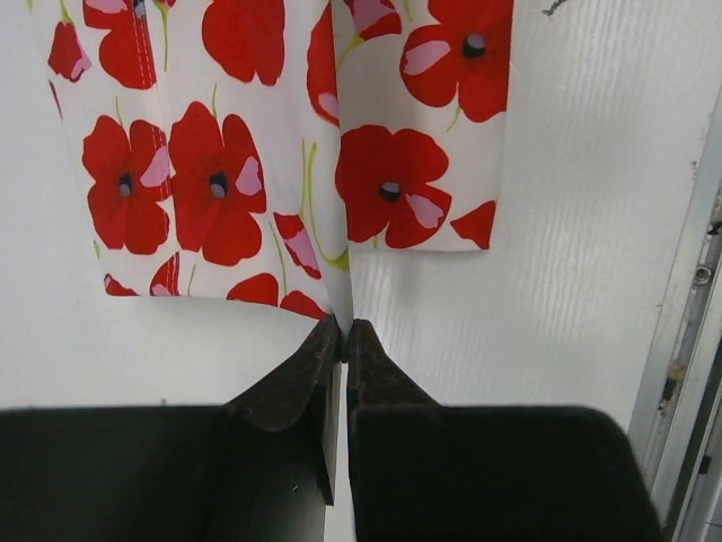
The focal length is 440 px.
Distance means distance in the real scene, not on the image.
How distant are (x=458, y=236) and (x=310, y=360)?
0.130m

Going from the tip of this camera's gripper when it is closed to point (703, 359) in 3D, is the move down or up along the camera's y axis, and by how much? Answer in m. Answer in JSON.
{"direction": "down", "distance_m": 0.025}

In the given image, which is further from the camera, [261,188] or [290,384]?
[261,188]

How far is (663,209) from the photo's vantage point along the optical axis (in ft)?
0.636

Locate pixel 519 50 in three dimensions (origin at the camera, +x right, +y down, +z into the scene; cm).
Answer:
(6.8, -10.0, 19.2)

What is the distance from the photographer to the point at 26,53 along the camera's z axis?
24.0 cm

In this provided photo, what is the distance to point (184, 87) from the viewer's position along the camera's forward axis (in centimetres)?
20.5

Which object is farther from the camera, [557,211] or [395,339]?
[395,339]

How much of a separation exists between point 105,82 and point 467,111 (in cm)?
17.7

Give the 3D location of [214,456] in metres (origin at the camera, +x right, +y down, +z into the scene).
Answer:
(-0.012, 0.015, 0.036)

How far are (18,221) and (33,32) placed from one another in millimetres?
107

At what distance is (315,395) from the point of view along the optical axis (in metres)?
0.083

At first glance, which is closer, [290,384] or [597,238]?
[290,384]

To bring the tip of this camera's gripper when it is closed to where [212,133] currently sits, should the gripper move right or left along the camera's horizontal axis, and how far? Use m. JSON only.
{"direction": "left", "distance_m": 0.066}

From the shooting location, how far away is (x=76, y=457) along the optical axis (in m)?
0.032

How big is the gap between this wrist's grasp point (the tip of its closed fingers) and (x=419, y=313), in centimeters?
8.3

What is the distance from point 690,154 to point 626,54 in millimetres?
51

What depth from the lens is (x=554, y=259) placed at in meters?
0.207

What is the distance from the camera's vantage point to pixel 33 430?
1.32 inches

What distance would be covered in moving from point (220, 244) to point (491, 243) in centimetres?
13.3

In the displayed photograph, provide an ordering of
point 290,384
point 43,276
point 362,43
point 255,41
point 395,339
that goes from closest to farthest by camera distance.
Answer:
point 290,384
point 255,41
point 362,43
point 395,339
point 43,276

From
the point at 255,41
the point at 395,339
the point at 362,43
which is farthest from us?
the point at 395,339

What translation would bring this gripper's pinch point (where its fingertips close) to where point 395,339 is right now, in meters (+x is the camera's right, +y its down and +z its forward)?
(0.022, 0.016, 0.082)

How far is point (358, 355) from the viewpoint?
0.347ft

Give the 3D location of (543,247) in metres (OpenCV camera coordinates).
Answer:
(0.084, -0.014, 0.207)

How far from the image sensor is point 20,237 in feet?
0.875

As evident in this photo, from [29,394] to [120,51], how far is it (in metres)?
0.230
